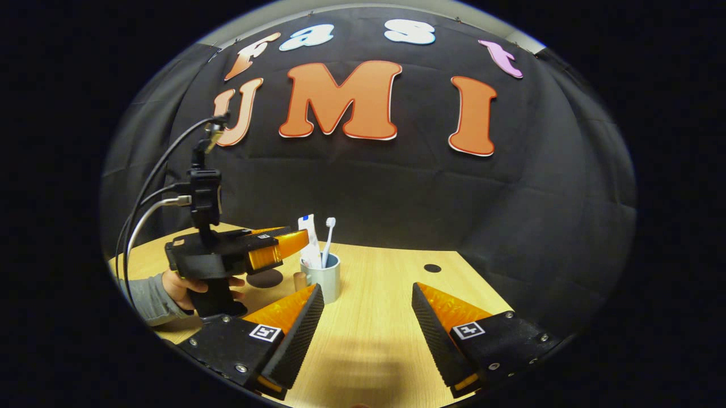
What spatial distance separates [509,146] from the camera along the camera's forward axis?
16.02 inches

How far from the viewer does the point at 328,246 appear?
36.0 cm

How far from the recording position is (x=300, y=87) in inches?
16.72

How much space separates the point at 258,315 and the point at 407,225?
55.2 centimetres

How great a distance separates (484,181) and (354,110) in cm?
46.1

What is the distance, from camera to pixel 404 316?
11.36 inches

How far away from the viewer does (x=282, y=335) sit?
6.4 cm

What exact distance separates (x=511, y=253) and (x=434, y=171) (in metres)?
0.413

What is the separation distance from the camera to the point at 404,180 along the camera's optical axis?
52.4 centimetres

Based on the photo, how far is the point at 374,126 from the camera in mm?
463

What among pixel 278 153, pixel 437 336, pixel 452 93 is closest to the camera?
pixel 437 336

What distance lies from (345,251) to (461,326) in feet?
1.813

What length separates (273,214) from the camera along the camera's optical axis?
24.94 inches

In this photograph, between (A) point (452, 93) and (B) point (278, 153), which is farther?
(B) point (278, 153)

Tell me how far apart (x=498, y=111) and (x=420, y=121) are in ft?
0.904

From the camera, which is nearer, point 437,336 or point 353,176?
point 437,336

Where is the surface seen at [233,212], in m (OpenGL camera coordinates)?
(-0.582, -0.018, -0.657)

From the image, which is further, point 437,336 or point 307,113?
point 307,113

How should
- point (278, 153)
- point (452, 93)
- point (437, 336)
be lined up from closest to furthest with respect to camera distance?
point (437, 336) → point (452, 93) → point (278, 153)

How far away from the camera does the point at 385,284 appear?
0.407 metres

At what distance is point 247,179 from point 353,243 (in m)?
0.494

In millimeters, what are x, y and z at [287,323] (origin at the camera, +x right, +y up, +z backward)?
(-45, -76, -79)

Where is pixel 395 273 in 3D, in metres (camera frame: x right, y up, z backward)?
(0.084, -0.202, -0.464)
